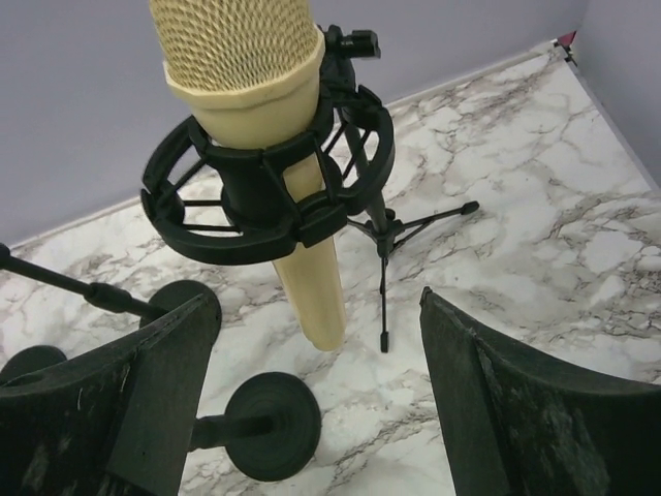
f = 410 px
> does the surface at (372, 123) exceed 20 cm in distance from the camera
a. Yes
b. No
b.
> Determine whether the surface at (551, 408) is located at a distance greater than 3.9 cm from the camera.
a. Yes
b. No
a.
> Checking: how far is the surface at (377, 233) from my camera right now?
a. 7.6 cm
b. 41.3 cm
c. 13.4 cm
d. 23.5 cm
b.
